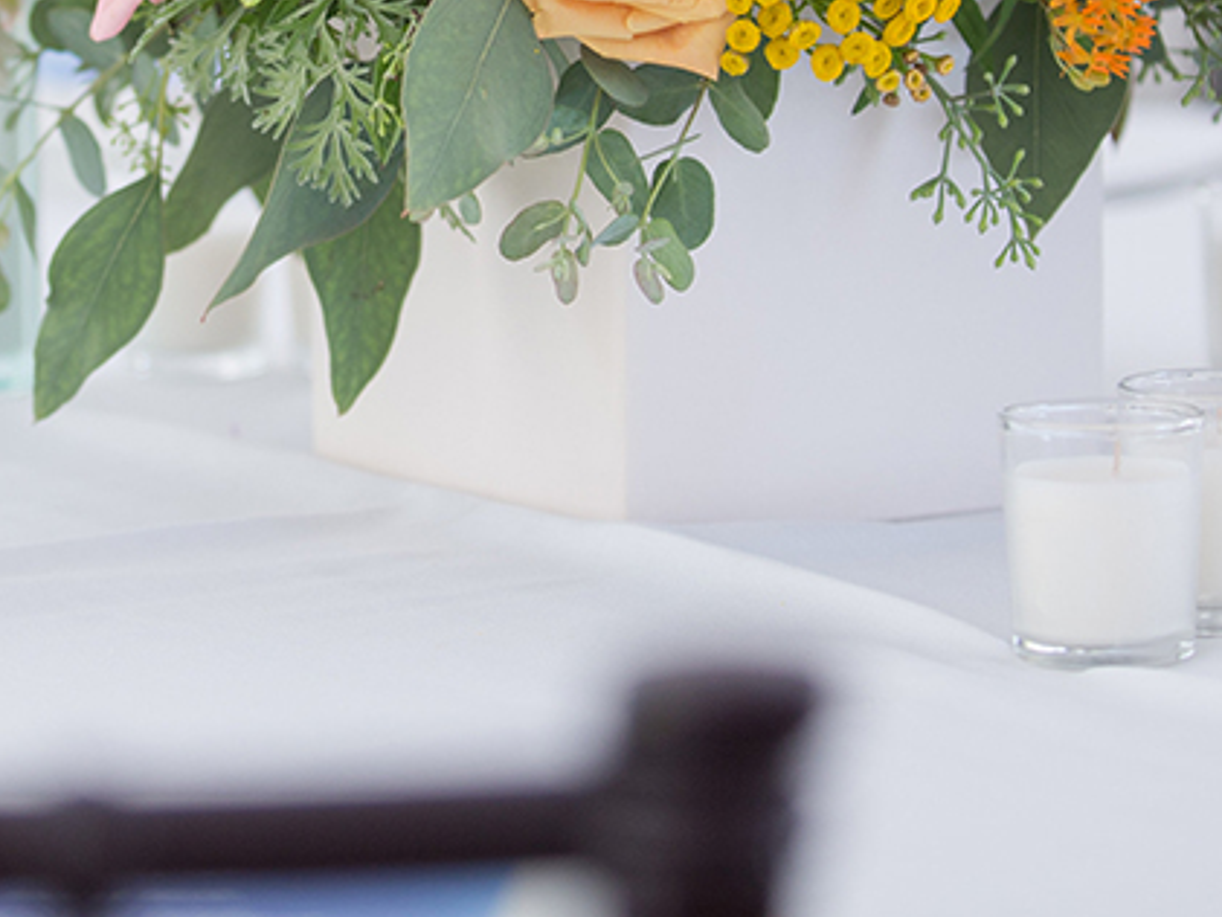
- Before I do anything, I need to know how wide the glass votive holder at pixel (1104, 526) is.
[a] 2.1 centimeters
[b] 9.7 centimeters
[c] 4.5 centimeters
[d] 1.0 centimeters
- c
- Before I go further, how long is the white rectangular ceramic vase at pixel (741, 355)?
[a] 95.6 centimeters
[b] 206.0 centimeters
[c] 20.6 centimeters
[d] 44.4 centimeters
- c
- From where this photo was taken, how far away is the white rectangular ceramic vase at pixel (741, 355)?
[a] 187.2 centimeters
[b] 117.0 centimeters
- b
